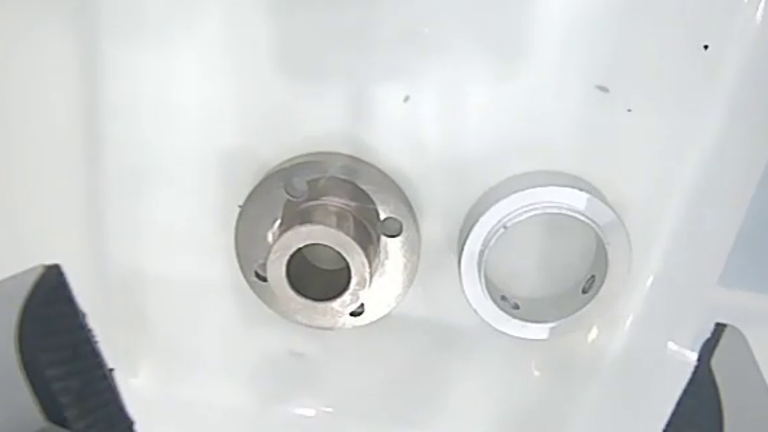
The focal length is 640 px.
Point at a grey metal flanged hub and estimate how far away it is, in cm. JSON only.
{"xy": [326, 251], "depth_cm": 18.2}
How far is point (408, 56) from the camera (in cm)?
17.3
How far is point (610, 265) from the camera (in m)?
0.190
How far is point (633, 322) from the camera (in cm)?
20.7
